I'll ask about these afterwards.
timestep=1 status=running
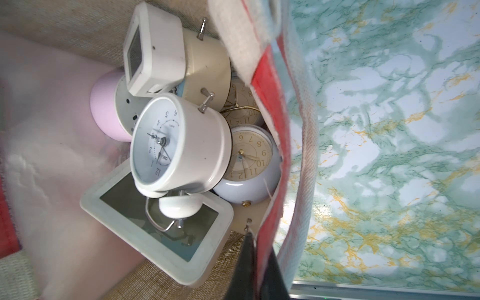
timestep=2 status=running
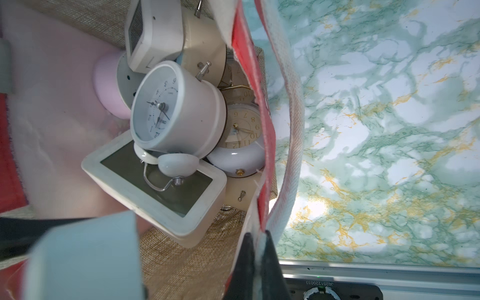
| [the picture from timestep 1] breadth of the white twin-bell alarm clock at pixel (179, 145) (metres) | 0.091 |
